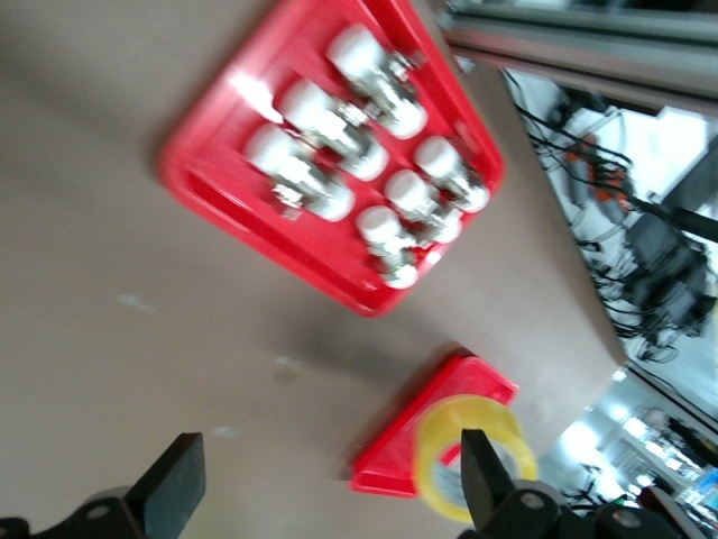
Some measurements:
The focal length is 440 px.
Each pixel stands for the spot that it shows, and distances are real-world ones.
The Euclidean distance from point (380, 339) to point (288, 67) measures 0.396m.
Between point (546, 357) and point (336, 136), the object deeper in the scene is point (546, 357).
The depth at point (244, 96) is 0.375m.
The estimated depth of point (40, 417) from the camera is 0.444m.
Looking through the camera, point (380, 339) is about 0.647m away.
